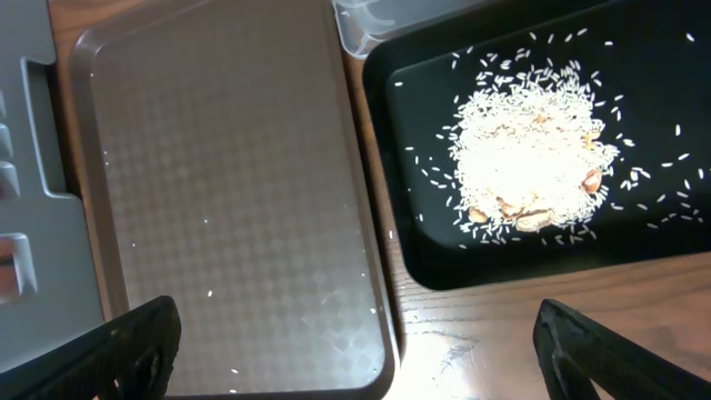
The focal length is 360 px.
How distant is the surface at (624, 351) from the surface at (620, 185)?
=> 9.5 inches.
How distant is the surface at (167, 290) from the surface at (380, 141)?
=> 10.6 inches.
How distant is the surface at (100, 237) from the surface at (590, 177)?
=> 18.4 inches.
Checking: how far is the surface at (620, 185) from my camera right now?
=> 10.1 inches.
